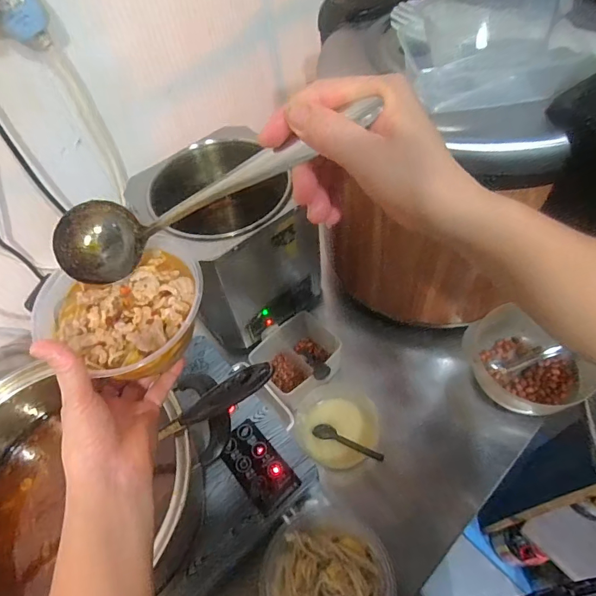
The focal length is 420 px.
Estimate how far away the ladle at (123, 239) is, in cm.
29.5
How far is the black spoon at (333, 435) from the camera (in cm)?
55.9
